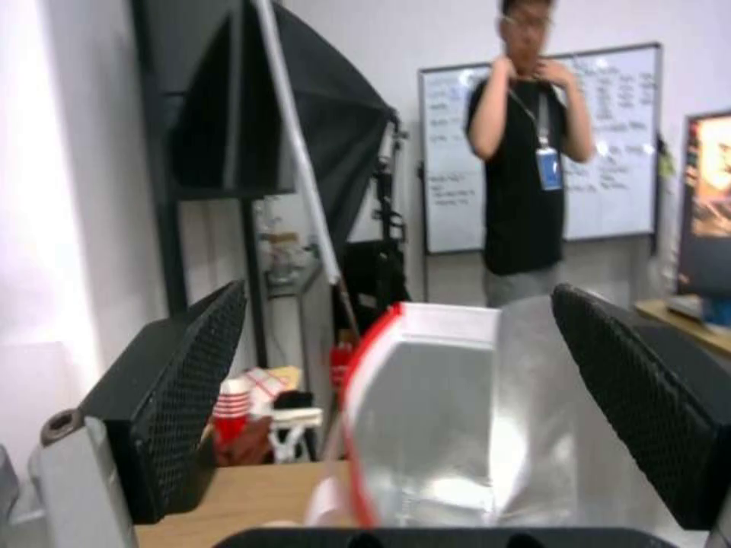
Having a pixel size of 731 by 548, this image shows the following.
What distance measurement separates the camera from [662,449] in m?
0.077

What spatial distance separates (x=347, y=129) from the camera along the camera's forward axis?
1.250 meters

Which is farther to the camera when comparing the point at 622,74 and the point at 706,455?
the point at 622,74

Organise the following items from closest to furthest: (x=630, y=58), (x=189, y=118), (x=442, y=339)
(x=442, y=339) → (x=189, y=118) → (x=630, y=58)

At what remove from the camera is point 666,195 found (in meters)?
2.608

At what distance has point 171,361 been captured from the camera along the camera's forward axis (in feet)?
0.266

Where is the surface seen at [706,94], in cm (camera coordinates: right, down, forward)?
(228.4, -92.1, 248.5)

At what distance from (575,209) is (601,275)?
65.5cm

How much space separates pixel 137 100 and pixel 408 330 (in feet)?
2.654

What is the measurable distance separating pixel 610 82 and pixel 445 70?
1.123 meters

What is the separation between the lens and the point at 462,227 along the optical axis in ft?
8.447

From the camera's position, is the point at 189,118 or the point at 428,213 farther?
the point at 428,213

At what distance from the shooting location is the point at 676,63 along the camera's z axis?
2.465 m

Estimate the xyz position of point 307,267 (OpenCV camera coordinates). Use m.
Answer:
(-0.347, -0.035, 2.106)

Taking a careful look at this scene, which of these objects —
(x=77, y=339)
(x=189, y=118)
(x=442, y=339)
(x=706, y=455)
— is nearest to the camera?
(x=706, y=455)

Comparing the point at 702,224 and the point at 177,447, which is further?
the point at 702,224

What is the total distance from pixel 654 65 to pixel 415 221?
1744 millimetres

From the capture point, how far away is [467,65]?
2404 mm

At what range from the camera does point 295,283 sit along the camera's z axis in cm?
186.7

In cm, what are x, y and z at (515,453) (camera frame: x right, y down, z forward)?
(16.4, 14.9, 41.1)

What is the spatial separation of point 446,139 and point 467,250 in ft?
1.961

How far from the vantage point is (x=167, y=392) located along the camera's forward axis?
0.076 m

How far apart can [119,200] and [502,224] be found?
52.20 inches
